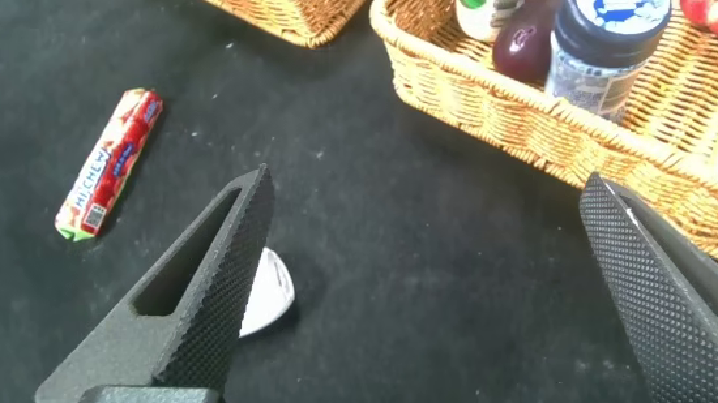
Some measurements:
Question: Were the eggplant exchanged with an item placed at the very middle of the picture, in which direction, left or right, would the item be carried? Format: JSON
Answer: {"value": "right"}

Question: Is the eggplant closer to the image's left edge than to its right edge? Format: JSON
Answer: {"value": "no"}

